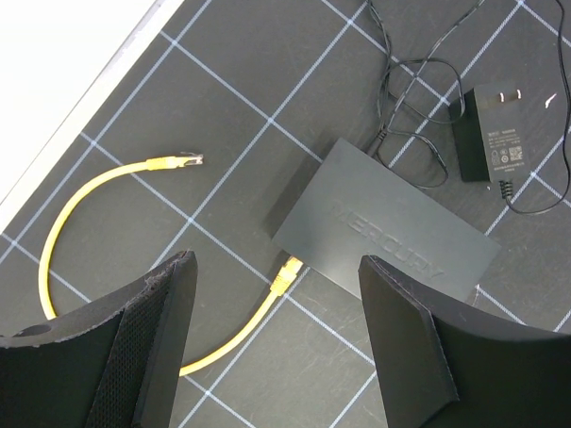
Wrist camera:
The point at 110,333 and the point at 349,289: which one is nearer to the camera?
the point at 110,333
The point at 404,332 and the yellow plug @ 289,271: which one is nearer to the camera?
the point at 404,332
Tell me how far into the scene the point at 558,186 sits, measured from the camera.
12.7 inches
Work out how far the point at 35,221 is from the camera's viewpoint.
12.1 inches
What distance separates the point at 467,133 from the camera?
11.6 inches
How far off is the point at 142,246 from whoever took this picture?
12.3 inches
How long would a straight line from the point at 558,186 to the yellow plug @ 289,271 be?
9.8 inches
